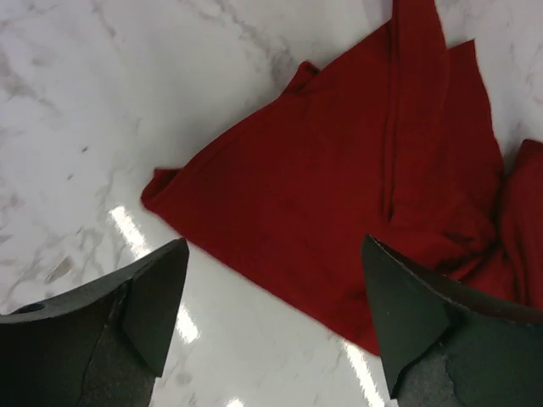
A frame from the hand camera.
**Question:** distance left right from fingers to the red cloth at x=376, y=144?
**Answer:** right: 8.3 cm

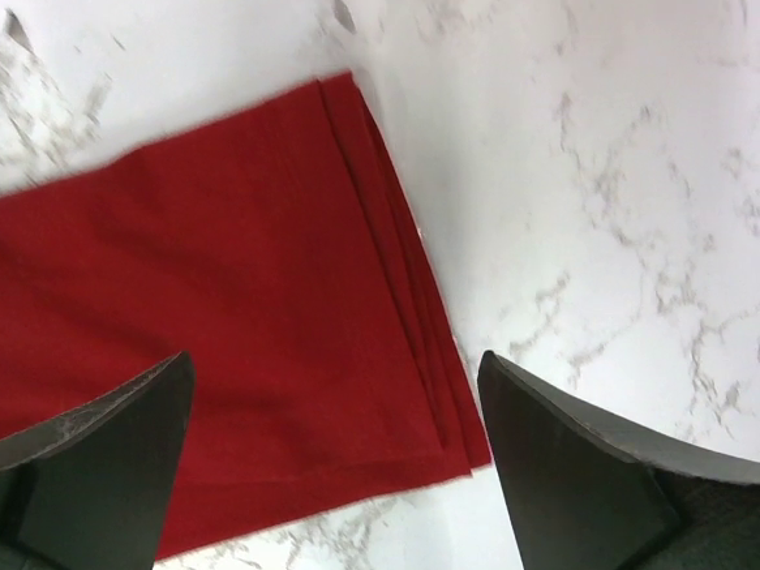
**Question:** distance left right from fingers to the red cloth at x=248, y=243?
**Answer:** left: 3.6 cm

